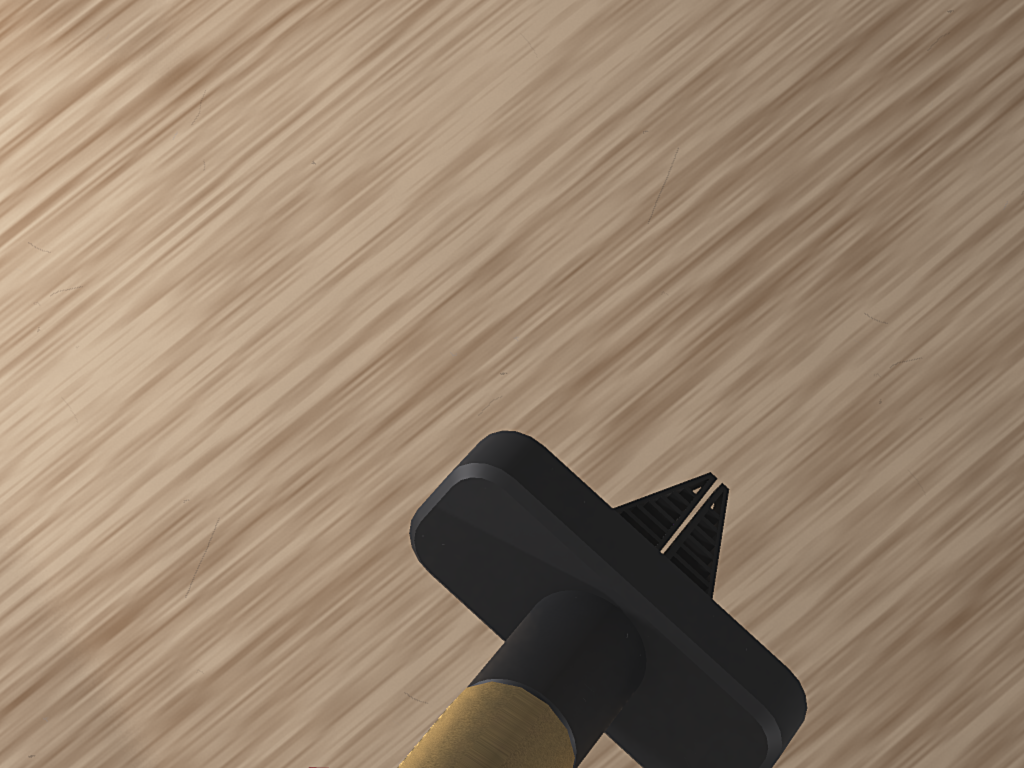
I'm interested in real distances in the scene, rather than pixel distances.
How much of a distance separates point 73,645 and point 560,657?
0.357 metres

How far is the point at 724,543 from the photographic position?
1.359m

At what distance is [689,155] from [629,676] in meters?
0.381

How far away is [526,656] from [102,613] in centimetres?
35.0

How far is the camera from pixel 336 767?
1.338 meters

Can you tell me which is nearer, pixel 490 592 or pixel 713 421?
pixel 490 592

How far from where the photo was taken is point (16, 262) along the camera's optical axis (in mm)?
1389

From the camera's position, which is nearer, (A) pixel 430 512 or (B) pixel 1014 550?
(A) pixel 430 512

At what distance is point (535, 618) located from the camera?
106.9cm

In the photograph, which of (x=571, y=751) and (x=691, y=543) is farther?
(x=691, y=543)

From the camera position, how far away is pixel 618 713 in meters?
1.072

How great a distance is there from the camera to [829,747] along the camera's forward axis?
1.339m

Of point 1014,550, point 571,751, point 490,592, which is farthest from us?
point 1014,550

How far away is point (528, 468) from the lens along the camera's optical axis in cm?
108.6

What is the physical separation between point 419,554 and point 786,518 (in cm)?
29.3

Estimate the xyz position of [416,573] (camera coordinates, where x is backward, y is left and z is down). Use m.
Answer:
(-1.357, 0.038, 0.075)

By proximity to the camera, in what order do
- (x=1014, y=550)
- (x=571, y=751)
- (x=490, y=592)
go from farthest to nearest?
(x=1014, y=550) → (x=490, y=592) → (x=571, y=751)

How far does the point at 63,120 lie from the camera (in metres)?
1.404

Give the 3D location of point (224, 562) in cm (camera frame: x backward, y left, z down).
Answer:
(-135.8, 11.5, 7.1)

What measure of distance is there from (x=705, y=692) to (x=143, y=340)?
385 mm

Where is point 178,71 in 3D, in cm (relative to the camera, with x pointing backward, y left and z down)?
(-140.9, 13.8, -12.9)

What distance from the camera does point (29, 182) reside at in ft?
4.584

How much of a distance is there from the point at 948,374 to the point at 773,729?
0.332m
